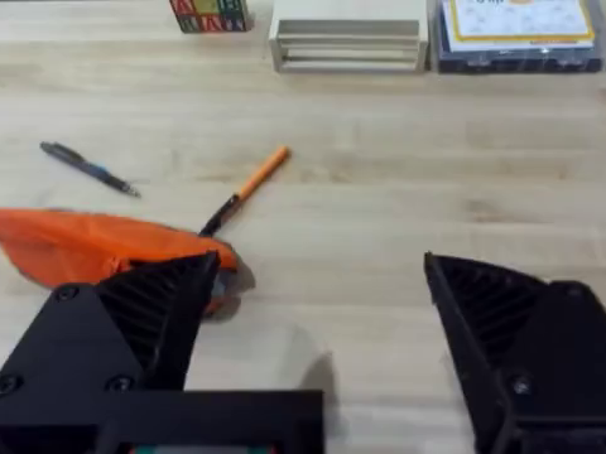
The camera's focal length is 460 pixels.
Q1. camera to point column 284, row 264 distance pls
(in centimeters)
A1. The depth is 45.8 cm.

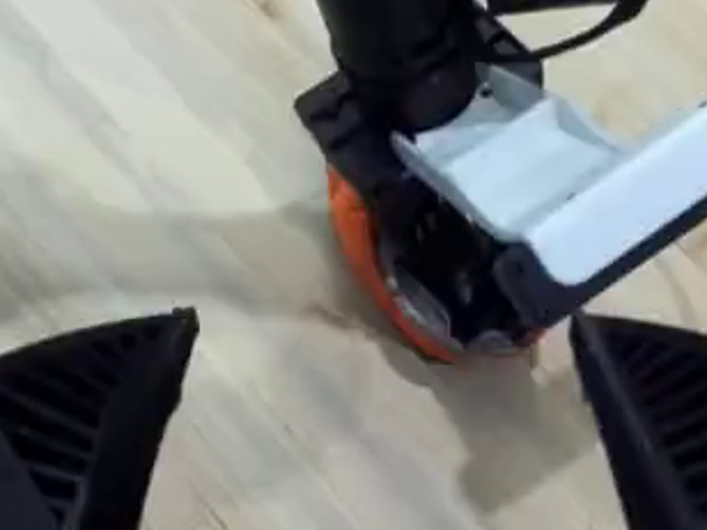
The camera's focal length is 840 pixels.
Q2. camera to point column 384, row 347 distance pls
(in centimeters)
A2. The depth is 52.0 cm.

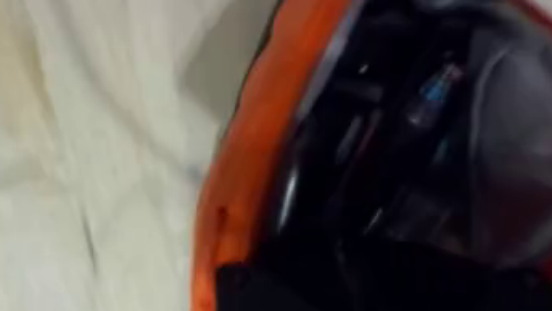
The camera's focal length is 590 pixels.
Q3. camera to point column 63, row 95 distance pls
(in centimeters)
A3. The depth is 26.1 cm.

